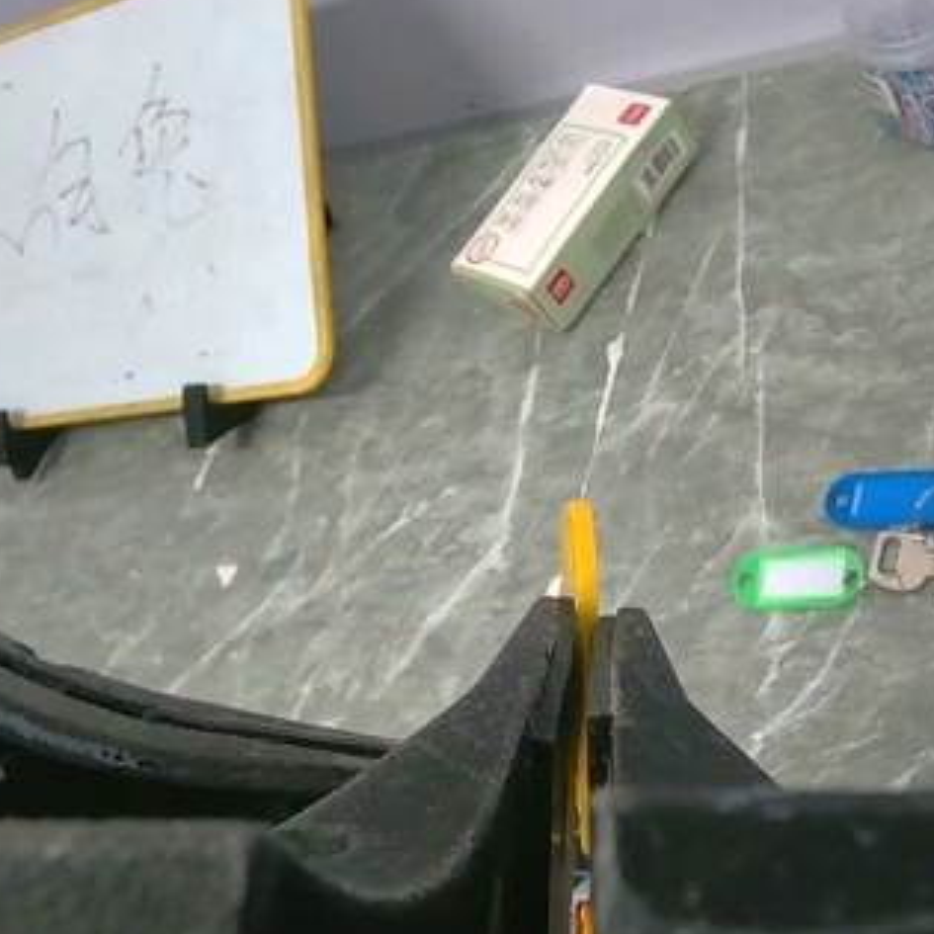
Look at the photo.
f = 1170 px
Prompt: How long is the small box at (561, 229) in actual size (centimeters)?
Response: I make the small box at (561, 229) about 11.5 centimeters.

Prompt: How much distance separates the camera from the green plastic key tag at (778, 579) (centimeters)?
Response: Somewhere near 40.8 centimeters.

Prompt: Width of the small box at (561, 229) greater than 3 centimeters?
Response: yes

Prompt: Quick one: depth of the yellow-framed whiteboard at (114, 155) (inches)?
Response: About 23.1 inches.

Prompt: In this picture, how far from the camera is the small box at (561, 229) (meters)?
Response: Somewhere near 0.505 meters.

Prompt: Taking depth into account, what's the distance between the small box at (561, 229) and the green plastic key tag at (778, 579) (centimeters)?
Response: Straight line: 19.2 centimeters.

